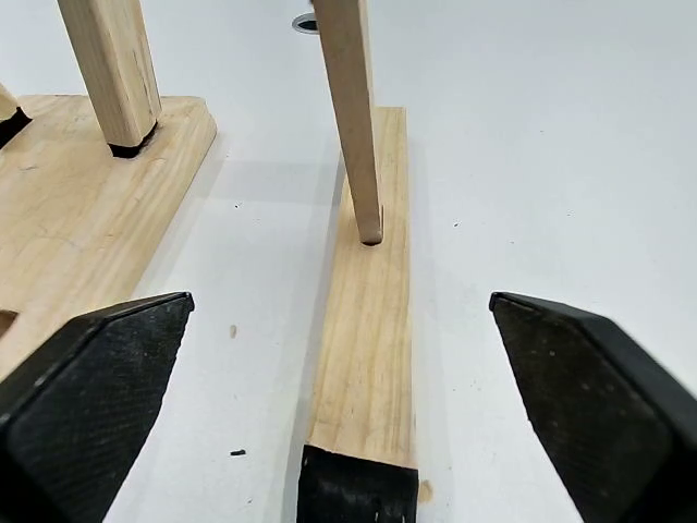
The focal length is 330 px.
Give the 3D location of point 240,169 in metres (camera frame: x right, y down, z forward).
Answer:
(-0.068, -0.075, 0.217)

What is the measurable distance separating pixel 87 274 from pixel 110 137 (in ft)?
0.272

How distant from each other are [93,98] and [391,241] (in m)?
0.160

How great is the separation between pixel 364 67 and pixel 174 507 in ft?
0.505

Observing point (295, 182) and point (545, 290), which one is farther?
point (295, 182)

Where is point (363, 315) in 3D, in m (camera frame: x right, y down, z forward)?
(0.008, 0.013, 0.135)

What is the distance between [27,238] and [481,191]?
0.238m

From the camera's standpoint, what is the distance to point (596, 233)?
183 millimetres

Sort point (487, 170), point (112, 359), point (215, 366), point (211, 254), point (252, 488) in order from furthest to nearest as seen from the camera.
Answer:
point (487, 170) → point (211, 254) → point (215, 366) → point (252, 488) → point (112, 359)

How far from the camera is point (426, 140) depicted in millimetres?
232

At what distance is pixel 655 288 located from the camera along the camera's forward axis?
16.3 centimetres

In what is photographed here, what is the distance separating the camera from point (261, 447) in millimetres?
125

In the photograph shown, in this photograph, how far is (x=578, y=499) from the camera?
0.205 ft

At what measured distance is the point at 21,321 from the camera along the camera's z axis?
0.415 ft

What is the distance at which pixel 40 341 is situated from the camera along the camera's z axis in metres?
0.122

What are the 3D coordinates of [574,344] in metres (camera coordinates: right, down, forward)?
(0.044, 0.012, 0.063)

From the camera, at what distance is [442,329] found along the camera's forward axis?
152 mm

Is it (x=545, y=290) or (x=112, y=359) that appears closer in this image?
(x=112, y=359)

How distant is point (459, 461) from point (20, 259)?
0.655 feet

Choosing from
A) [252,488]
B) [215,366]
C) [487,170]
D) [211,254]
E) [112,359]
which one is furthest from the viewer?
[487,170]

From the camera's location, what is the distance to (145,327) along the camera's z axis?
0.255 feet

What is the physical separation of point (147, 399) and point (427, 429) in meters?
0.097

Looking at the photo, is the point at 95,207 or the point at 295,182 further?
the point at 295,182
